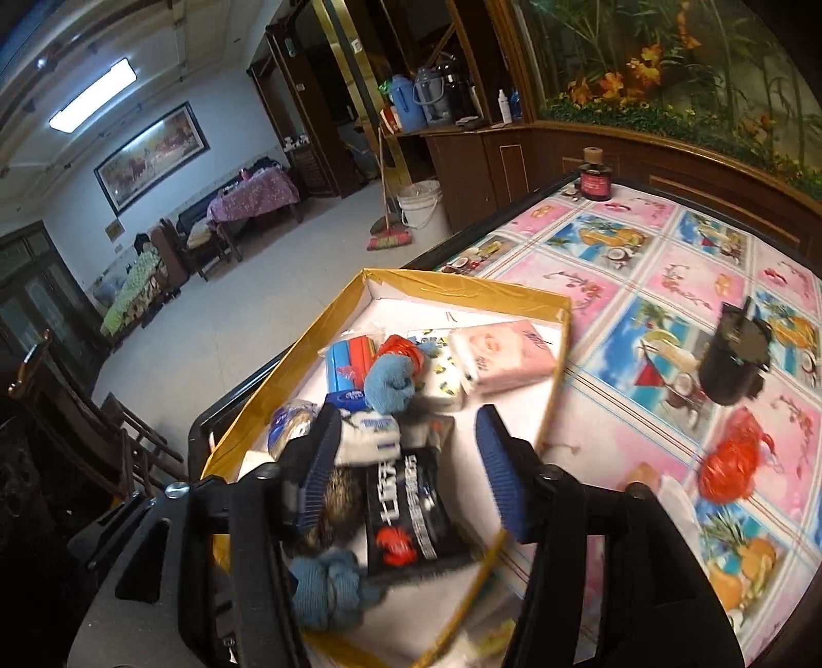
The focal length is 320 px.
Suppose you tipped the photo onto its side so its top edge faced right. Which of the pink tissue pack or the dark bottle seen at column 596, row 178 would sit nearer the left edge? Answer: the pink tissue pack
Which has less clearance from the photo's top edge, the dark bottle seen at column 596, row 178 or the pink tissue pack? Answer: the dark bottle
